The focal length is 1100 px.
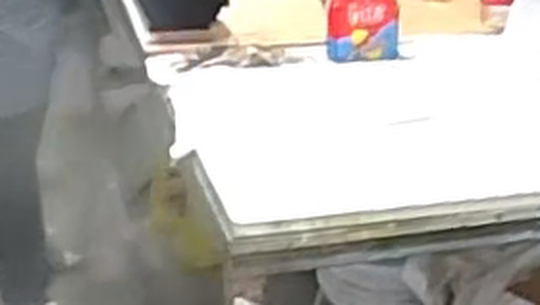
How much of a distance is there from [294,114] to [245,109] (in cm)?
6.4

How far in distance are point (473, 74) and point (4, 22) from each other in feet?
4.184

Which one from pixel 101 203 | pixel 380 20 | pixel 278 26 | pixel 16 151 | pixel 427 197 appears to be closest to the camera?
pixel 427 197

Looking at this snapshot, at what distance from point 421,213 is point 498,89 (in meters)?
0.393

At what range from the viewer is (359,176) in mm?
1240

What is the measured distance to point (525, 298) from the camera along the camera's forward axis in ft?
5.009

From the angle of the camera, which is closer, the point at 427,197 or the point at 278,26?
the point at 427,197

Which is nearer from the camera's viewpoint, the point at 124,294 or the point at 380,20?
the point at 380,20

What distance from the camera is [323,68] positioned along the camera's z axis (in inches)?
63.13

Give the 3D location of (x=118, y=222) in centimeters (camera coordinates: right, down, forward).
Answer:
(-38.9, 18.1, 286.9)

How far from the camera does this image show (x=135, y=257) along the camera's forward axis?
273.3 centimetres

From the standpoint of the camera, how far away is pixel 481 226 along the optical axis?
1177 millimetres

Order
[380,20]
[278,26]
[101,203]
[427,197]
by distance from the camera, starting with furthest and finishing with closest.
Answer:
1. [101,203]
2. [278,26]
3. [380,20]
4. [427,197]

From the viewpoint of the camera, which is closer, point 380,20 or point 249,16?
point 380,20

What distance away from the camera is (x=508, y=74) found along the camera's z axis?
1.524 meters

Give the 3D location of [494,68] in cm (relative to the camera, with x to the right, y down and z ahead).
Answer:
(31.8, -11.9, 153.8)

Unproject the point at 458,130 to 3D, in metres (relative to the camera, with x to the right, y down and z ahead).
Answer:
(0.233, -0.027, 1.351)

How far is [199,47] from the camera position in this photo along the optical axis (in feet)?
5.389

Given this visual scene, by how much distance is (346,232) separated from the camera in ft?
3.673

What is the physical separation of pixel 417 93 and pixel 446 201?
0.337 meters

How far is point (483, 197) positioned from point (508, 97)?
1.033 feet

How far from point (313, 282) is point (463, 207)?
0.805m

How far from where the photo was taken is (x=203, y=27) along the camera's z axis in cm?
177.2
